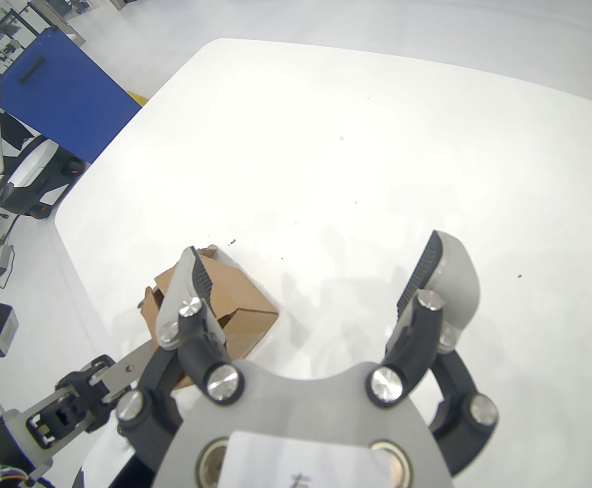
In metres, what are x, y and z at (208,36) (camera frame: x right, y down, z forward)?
(-1.047, -2.072, 2.179)

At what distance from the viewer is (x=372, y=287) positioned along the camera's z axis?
0.756 feet

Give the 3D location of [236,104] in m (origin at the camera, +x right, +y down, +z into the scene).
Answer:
(-0.133, -0.246, 0.411)

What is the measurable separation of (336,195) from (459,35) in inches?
68.37

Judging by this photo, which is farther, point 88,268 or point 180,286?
point 88,268

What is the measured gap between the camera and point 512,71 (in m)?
1.074

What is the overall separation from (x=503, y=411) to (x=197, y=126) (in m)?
0.571

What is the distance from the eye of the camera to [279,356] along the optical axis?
0.746 feet

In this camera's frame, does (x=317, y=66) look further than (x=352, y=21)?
No

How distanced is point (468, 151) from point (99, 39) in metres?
6.306

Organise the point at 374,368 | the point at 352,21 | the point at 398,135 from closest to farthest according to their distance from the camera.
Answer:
the point at 374,368 → the point at 398,135 → the point at 352,21

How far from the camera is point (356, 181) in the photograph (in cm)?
28.2

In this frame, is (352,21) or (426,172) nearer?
(426,172)

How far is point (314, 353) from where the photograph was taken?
0.220m

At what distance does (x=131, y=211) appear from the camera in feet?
1.232

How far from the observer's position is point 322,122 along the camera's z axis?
336 mm

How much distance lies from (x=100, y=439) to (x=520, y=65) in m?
2.278

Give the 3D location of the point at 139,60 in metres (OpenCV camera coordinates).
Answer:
(-2.092, -2.149, 2.499)

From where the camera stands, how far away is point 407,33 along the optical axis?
54.49 inches

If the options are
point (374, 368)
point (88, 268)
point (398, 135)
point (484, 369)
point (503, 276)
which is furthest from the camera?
point (88, 268)

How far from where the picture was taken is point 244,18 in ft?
6.943

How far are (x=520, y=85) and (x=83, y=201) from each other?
78.1 centimetres
